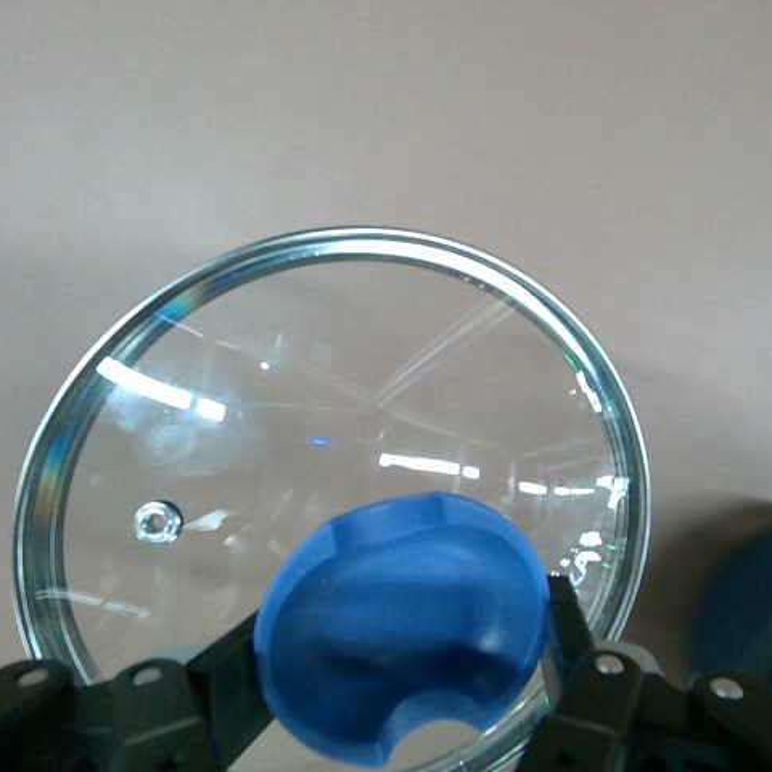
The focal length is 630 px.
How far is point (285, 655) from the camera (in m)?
0.12
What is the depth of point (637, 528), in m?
0.20
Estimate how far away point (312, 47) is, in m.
0.34
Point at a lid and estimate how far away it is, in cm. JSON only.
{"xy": [322, 373], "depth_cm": 34.3}
